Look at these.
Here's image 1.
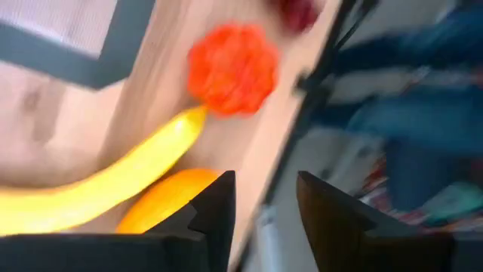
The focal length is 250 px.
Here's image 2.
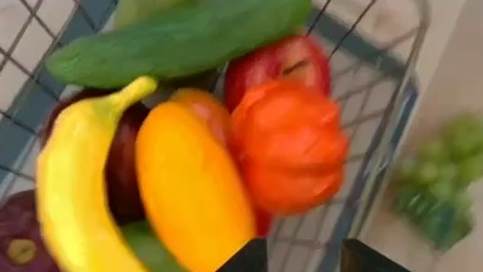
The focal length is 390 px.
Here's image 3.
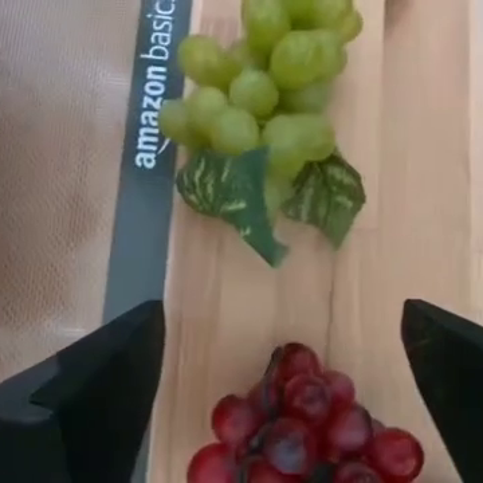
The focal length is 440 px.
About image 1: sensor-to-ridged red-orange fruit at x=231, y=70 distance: 186mm
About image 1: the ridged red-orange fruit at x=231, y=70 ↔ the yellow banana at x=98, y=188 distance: 133mm
